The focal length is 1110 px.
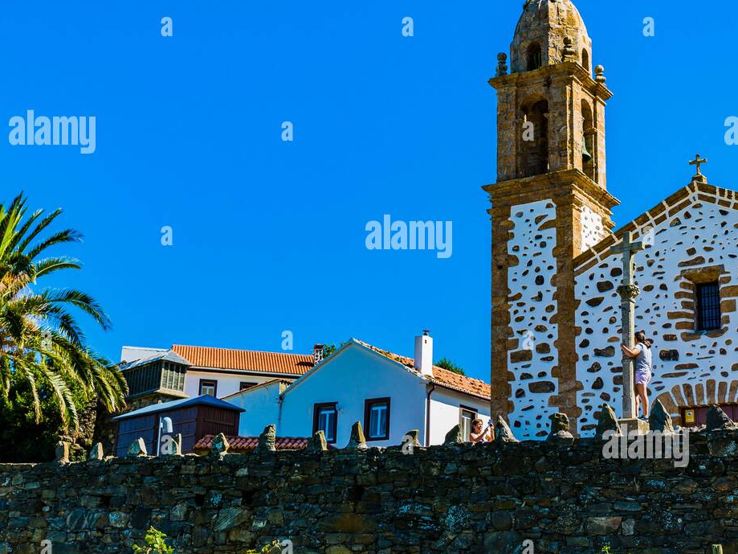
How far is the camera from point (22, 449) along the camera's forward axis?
132 ft

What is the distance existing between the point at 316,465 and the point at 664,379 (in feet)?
26.2

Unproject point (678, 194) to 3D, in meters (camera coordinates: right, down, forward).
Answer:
(5.94, -1.57, 21.17)

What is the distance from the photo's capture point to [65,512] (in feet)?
56.6

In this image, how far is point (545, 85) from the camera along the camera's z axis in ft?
76.5

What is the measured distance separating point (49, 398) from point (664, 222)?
2560cm

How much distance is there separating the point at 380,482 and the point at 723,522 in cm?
448

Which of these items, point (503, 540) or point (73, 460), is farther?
point (73, 460)

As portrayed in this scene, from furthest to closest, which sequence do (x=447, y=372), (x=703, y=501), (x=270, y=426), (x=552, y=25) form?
(x=447, y=372) > (x=552, y=25) > (x=270, y=426) > (x=703, y=501)

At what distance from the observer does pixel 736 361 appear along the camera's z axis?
64.6ft

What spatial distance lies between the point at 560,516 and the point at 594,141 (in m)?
12.1

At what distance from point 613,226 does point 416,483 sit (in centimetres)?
1119

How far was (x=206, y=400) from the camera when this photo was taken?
30767 millimetres

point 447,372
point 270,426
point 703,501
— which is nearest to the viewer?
point 703,501

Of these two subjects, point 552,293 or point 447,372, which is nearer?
point 552,293

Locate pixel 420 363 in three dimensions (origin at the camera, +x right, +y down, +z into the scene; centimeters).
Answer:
(138, 232, 2982)

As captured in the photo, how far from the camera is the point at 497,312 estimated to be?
22704 millimetres

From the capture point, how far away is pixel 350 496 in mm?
14917

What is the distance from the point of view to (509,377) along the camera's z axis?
22.1 m

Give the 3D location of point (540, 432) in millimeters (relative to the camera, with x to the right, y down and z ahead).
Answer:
(3293, 2999, 21358)

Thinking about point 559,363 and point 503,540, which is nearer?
point 503,540

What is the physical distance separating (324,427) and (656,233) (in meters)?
12.7

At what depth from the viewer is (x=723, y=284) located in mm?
20296
